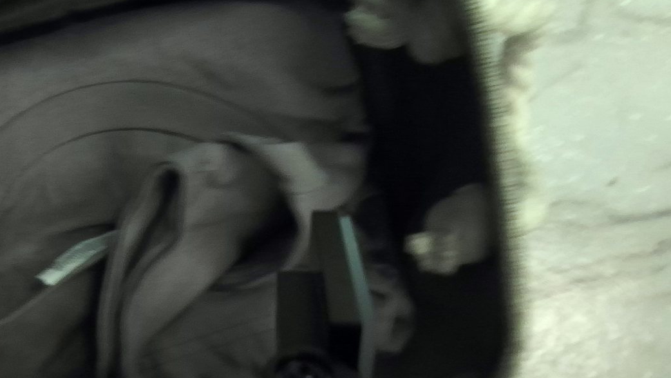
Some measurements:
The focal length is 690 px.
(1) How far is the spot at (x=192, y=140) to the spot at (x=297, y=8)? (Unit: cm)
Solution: About 7.2cm
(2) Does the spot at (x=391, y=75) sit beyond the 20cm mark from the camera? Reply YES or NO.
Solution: YES
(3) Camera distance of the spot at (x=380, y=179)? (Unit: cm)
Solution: About 32.7cm
